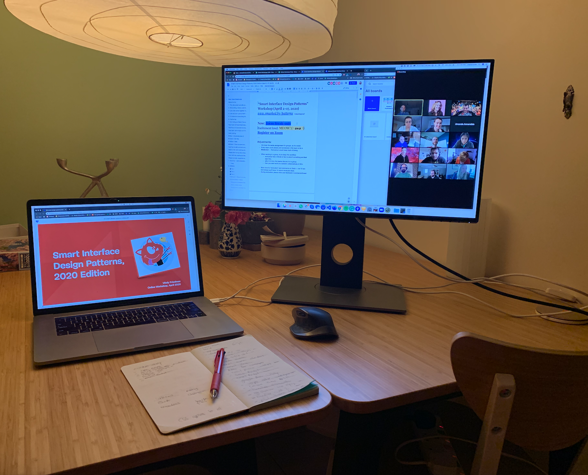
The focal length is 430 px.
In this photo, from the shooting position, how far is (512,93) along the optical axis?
1198 millimetres

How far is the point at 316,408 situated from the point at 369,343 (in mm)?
255

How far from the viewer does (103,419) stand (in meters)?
0.56

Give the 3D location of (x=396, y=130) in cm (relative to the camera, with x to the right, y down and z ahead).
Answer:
(24, -25, 99)

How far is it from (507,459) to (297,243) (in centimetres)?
79

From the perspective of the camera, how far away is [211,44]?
119 cm

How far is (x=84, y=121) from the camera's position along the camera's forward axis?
5.91 ft

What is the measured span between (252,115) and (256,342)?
0.57 m

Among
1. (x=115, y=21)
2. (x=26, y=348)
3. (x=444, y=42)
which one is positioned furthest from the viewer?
(x=444, y=42)

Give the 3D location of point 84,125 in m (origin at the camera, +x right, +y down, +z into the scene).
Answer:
(-0.88, -0.47, 1.80)

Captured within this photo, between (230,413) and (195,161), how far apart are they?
1.68m

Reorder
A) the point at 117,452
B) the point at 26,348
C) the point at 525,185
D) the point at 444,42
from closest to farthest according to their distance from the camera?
the point at 117,452 → the point at 26,348 → the point at 525,185 → the point at 444,42

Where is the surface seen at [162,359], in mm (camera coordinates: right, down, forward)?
(-219, 203, 716)

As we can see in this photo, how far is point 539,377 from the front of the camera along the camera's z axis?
562 mm

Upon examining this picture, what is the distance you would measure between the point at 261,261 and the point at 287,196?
0.42 metres

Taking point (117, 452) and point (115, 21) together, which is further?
point (115, 21)

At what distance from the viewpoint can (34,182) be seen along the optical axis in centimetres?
174

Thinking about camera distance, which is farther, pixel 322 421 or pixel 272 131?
pixel 322 421

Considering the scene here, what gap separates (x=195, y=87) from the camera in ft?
6.63

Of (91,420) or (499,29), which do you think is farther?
(499,29)

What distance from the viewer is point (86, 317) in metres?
0.86

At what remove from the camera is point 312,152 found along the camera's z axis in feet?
3.45

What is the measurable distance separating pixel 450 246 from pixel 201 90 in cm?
139
